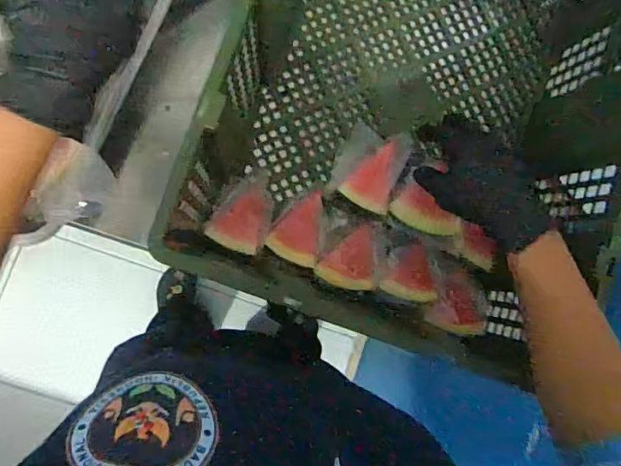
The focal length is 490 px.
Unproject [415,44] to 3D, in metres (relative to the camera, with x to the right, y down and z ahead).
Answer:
(0.127, -0.228, 0.595)

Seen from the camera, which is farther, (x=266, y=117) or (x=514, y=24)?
(x=514, y=24)

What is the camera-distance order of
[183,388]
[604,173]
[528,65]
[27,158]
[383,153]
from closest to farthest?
[183,388], [27,158], [604,173], [383,153], [528,65]

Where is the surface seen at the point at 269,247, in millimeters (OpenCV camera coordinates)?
(-44, 15, 517)

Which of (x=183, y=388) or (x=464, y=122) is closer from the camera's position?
(x=183, y=388)

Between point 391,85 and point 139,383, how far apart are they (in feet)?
1.488

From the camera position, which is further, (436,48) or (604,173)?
(436,48)

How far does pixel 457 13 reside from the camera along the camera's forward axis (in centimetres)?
60.8

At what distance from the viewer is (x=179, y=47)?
1.787 feet

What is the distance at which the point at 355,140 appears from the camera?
56.3cm

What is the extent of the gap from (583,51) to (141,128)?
51.4 cm

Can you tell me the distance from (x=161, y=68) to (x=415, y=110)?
0.298 metres

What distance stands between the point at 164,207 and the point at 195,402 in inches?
6.74

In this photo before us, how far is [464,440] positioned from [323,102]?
1.242 ft

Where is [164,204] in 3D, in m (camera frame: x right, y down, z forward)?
(-0.113, -0.022, 0.376)

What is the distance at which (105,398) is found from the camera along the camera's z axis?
251 mm

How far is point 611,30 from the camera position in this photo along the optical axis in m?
0.529

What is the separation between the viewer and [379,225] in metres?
0.545

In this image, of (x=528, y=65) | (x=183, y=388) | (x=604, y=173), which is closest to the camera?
(x=183, y=388)

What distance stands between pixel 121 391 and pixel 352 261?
319 millimetres

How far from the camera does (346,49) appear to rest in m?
0.584

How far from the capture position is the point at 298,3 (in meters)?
0.575

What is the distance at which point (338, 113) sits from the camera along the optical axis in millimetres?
567
